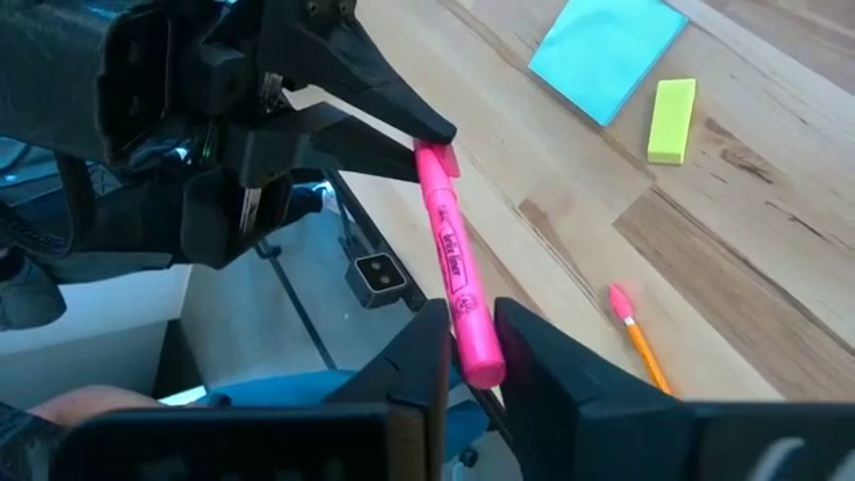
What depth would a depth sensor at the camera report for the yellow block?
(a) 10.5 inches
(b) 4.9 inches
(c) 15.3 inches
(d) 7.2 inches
a
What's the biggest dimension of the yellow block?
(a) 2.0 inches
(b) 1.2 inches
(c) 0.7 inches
a
